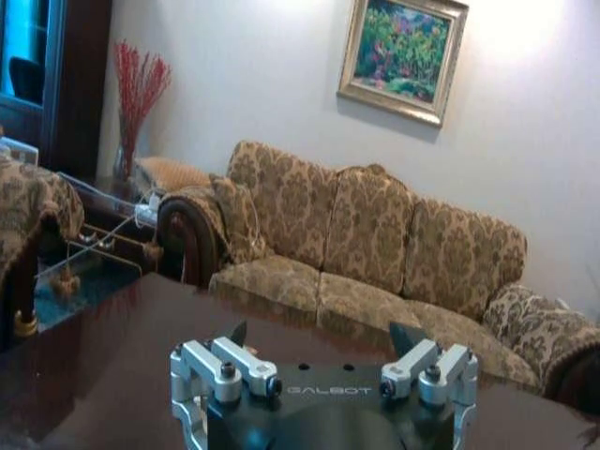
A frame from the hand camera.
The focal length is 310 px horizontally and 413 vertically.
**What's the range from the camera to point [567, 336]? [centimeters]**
140.6 cm

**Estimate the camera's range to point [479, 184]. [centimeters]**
225.2 cm

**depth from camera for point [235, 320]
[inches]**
36.8 in

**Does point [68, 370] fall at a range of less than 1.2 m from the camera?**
yes

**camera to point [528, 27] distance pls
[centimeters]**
212.5 cm

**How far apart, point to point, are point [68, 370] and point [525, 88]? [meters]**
2.759 m

